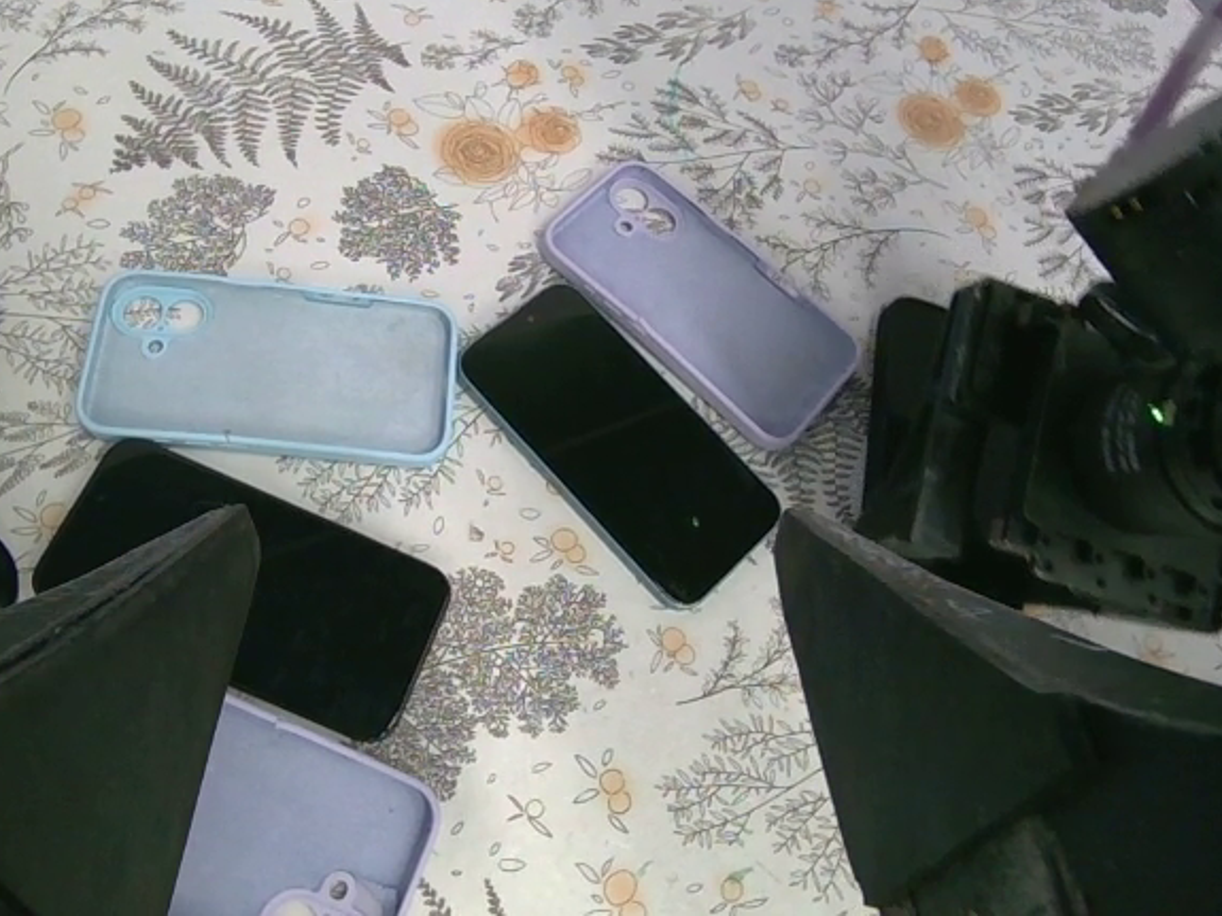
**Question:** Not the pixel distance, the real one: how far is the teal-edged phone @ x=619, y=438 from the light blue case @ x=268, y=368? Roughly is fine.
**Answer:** 153 millimetres.

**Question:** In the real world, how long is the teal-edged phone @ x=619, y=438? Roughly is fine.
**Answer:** 145 millimetres.

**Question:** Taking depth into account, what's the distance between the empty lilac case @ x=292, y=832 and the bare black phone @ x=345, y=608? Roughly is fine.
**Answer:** 80 millimetres.

